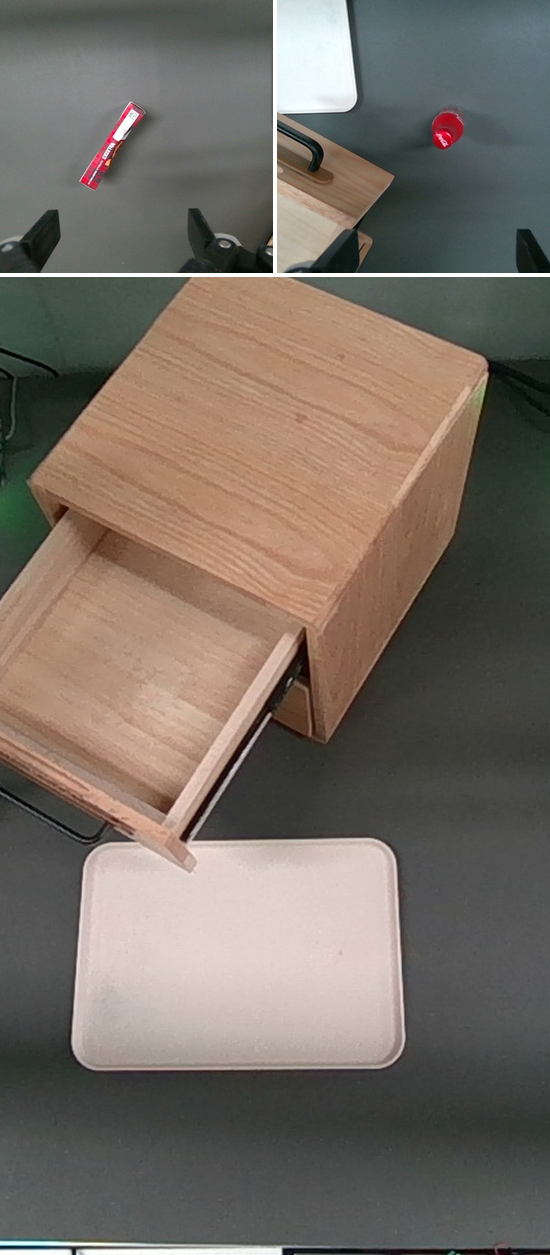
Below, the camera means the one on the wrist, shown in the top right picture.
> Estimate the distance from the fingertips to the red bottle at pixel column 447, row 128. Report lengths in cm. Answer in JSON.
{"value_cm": 25.0}
